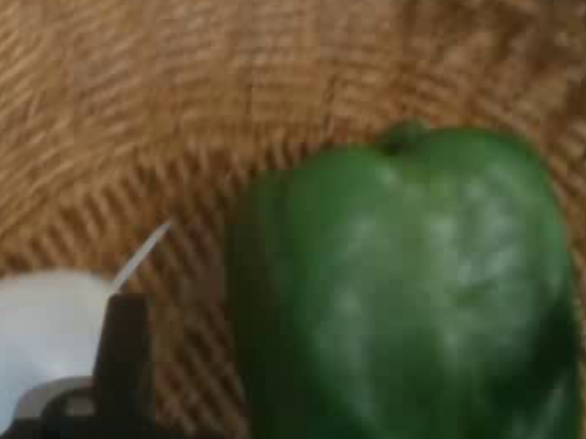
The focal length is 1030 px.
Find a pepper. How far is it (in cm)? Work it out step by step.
Pixel: (405, 297)
Edges: (229, 314), (576, 292)
Span in the image = √((576 - 229)² + (314 - 292)²) = 348 px
Actual span ≈ 7.6 cm
Distance = focal length · actual span / span in the image = 1030 · 7.6 / 348 = 22.5 cm
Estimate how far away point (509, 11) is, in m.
0.266
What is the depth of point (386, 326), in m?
0.204
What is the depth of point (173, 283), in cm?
26.1
